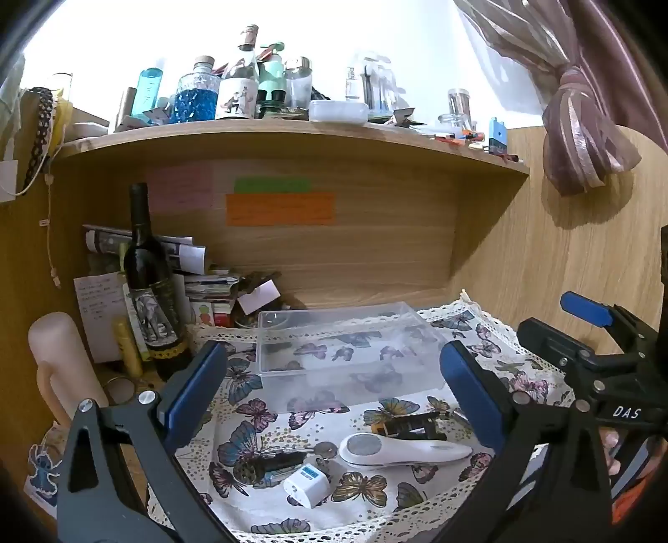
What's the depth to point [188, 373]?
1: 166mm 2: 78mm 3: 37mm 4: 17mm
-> 2
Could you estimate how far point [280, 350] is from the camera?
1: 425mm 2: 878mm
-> 1
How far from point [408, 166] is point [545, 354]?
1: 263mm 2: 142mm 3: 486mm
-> 3
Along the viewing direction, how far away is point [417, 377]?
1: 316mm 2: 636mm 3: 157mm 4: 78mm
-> 1
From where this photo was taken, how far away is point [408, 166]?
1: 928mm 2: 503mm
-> 2
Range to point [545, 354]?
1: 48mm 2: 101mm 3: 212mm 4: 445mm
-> 2
